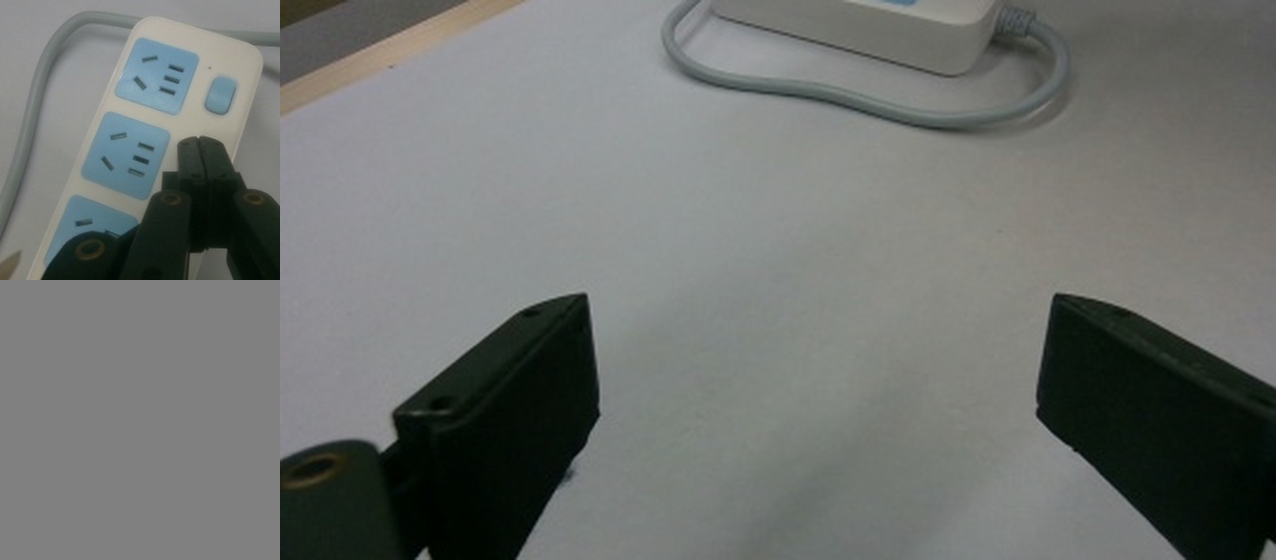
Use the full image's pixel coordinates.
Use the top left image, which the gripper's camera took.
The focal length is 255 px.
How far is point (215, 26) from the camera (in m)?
0.164
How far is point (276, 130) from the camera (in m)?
0.149
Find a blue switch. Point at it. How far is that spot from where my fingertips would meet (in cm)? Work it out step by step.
Where the fingertips would meet: pixel (195, 154), depth ≈ 11.2 cm
Blue switch: pixel (219, 95), depth ≈ 12.3 cm
Ahead = object depth − fingertip depth = 12.3 − 11.2 = 1.1 cm
Right of the fingertips ≈ 1.3 cm
Down from the fingertips ≈ -2.8 cm
Straight-line distance = √(ahead² + right² + down²) = √(1.1² + 1.3² + (-2.8)²) = 3.3 cm
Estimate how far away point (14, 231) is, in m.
0.144
